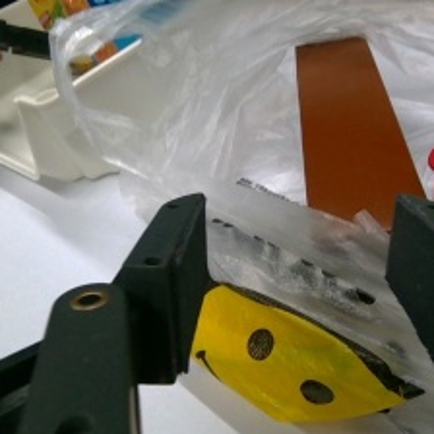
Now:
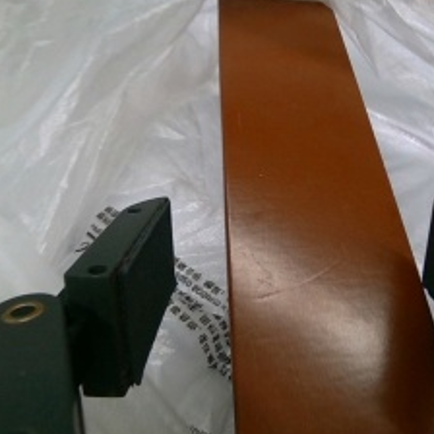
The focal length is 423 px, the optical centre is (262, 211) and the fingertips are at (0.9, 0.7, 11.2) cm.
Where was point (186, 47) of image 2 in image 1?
[279, 83]
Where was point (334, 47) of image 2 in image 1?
[367, 63]
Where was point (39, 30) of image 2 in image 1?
[203, 87]
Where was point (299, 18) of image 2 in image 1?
[344, 49]
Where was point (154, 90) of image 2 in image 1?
[260, 109]
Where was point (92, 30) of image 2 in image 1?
[226, 80]
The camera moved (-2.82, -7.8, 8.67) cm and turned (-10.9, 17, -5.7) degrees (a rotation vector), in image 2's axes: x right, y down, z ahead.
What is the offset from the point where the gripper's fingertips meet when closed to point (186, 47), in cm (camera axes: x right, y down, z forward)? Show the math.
In image 1: (279, 83)
Lens distortion: small
Corrected for the turn = (279, 83) rotated by (10.9, -17, 5.7) degrees = (166, -21)
Parallax in y = -21 - 47 = -68 px
Pixels from centre = -21 - 211 = -232 px
Depth = (focal length × move down - pixels from centre × move ahead) / parallax = (423 × (-7.8) - (-232) × 8.67) / (-68) = (-3299.4 - (-2011.44)) / (-68) = -1287.96 / (-68) = 18.9 cm
Right of the camera = (x - centre x) × depth / focal length = (186 - 262) × 18.9 / 423 = -3.4 cm
Down from the camera = (y - centre y) × depth / focal length = (47 - 211) × 18.9 / 423 = -7.3 cm
From the fingertips = (right, down, depth) - fingertips = (-3.4, -7.3, 18.9) - (0.9, 0.7, 11.2) = (-4.3, -8.0, 7.7) cm
If I closed now, would that point be between the fingertips? no
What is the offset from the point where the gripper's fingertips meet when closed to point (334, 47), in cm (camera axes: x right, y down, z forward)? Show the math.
In image 1: (367, 63)
Lens distortion: small
Corrected for the turn = (367, 63) rotated by (10.9, -17, 5.7) degrees = (262, -22)
Parallax in x = 262 - 334 = -72 px
Pixels from centre = 262 - 262 = 0 px
Depth = (focal length × move right - pixels from centre × move ahead) / parallax = (423 × (-2.82) - 0 × 8.67) / (-72) = (-1192.86 - 0) / (-72) = -1192.86 / (-72) = 16.6 cm
Right of the camera = (x - centre x) × depth / focal length = (334 - 262) × 16.6 / 423 = 2.8 cm
Down from the camera = (y - centre y) × depth / focal length = (47 - 211) × 16.6 / 423 = -6.4 cm
From the fingertips = (right, down, depth) - fingertips = (2.8, -6.4, 16.6) - (0.9, 0.7, 11.2) = (1.9, -7.1, 5.4) cm
If I closed now, would that point be between the fingertips? no
